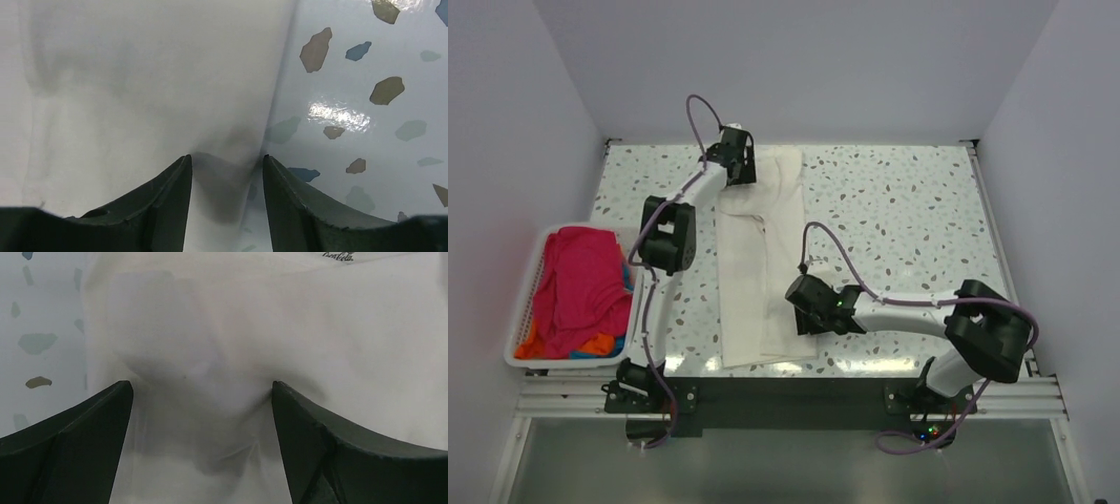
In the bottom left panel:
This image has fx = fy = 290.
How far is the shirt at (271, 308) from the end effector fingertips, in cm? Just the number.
5.3
